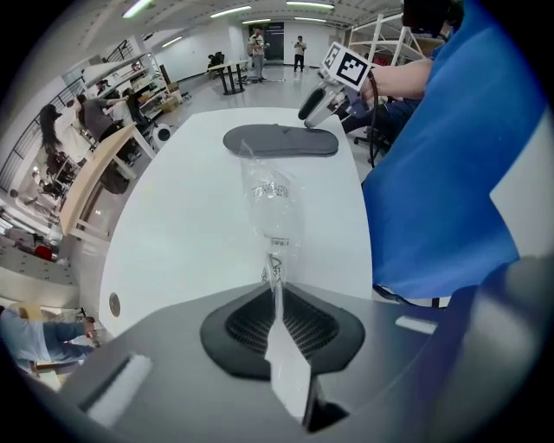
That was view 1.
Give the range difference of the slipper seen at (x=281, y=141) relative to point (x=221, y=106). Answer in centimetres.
-185.4
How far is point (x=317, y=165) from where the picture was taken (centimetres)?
28.5
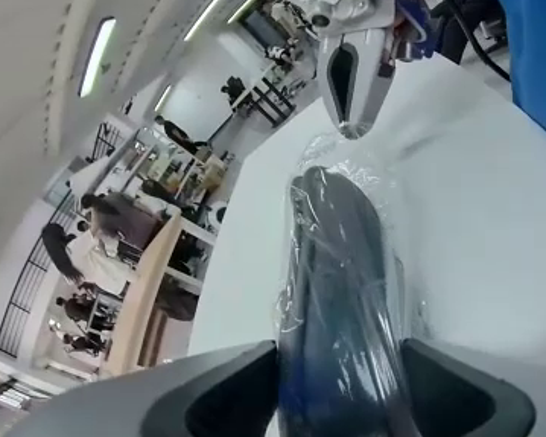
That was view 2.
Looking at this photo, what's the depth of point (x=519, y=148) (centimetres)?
13.4
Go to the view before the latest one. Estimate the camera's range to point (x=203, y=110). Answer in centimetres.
213.6
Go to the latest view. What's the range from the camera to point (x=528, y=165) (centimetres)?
12.2
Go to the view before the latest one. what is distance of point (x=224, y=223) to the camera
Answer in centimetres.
23.2
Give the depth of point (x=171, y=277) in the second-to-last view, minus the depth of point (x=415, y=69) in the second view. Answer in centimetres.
-14.3
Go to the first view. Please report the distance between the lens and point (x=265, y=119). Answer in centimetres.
37.4
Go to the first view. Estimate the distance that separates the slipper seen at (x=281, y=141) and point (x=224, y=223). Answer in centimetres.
23.1
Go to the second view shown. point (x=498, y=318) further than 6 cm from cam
Yes.
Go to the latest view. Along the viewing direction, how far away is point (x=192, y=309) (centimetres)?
230.5
